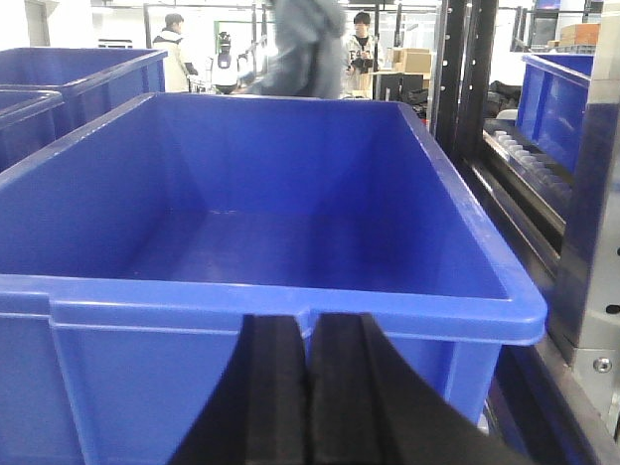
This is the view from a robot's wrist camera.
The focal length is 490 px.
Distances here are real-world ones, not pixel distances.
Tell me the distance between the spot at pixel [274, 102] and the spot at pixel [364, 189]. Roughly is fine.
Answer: 7 inches.
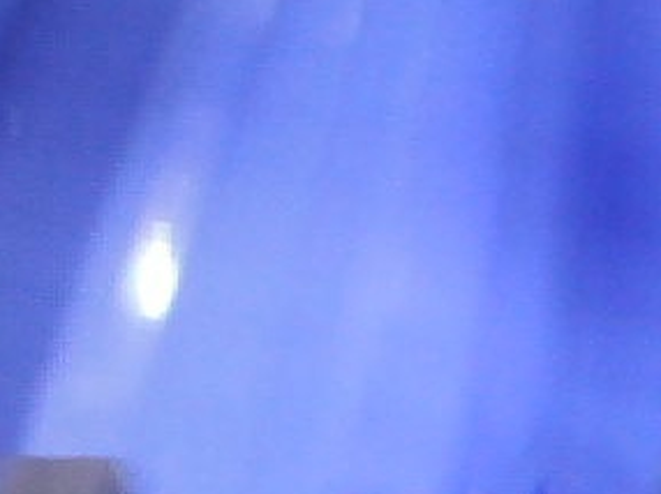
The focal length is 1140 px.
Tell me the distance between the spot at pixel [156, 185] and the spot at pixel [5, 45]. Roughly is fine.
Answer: 3 inches.
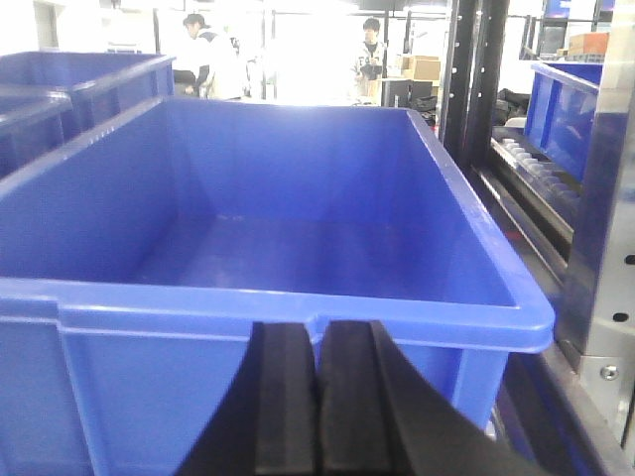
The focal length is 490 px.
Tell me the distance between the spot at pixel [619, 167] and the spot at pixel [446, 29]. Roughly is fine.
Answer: 27 inches.
